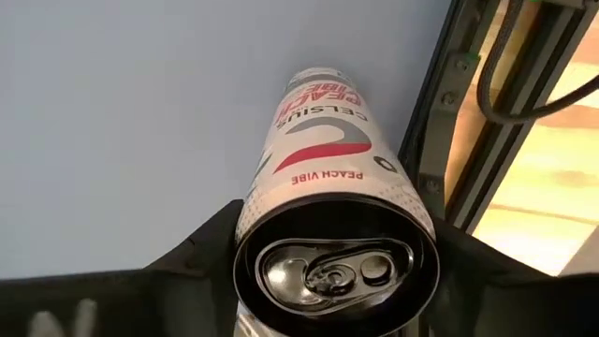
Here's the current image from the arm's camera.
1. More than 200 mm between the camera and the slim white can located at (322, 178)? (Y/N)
N.
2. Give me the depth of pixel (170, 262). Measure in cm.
Approx. 6.4 cm.
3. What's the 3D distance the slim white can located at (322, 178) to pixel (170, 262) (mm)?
Approx. 39 mm.
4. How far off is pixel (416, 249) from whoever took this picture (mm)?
Approx. 75 mm.
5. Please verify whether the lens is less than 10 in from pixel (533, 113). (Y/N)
Y.
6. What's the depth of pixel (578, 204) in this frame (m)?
Approx. 0.225 m.
